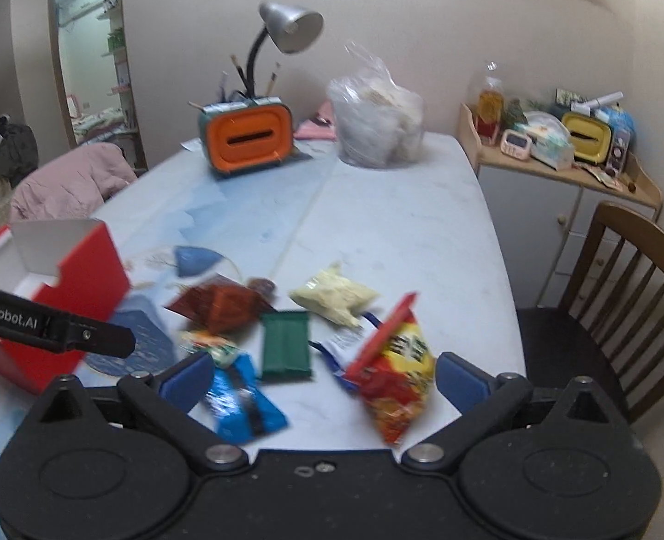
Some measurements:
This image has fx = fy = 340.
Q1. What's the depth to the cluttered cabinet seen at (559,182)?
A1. 68.0 centimeters

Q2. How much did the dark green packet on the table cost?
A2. The photo can't show how much the dark green packet cost.

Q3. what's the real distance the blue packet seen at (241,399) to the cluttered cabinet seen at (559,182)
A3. 81.8 centimeters

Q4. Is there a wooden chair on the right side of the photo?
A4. Yes, there is a wooden chair with a slatted back on the right.

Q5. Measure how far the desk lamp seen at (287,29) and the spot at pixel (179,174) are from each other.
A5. 42.7 centimeters

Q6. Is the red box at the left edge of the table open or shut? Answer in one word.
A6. Open

